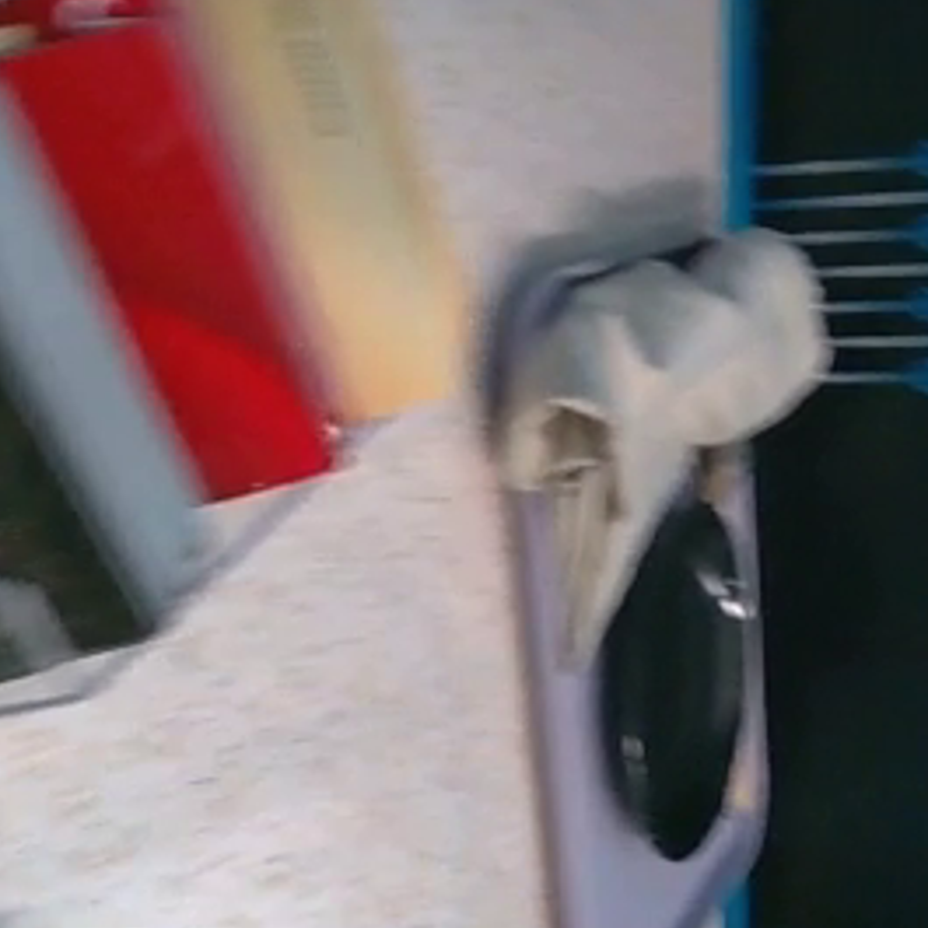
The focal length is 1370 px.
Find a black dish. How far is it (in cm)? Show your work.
Position in the image: (674, 660)
Edges: (665, 856), (678, 506)
Span in the image = sqrt((678 - 665)^2 + (856 - 506)^2) = 350 px
Physical span ≈ 14.3 cm
Distance from the camera = focal length * physical span / span in the image = 1370 * 14.3 / 350 = 56.0 cm
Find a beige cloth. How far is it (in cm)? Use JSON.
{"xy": [663, 362], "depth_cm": 47.2}
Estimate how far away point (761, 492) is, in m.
0.739
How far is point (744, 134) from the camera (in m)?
0.726
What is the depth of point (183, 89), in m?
0.210
